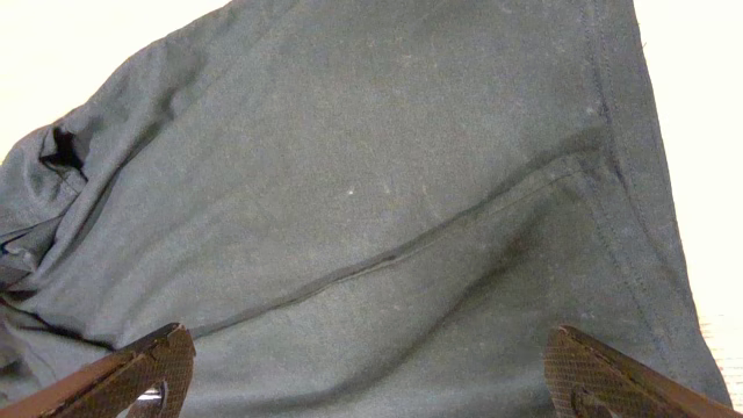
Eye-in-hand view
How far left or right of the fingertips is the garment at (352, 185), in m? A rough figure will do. Estimate: 0.01 m left.
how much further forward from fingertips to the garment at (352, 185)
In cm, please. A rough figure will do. Still 15 cm.
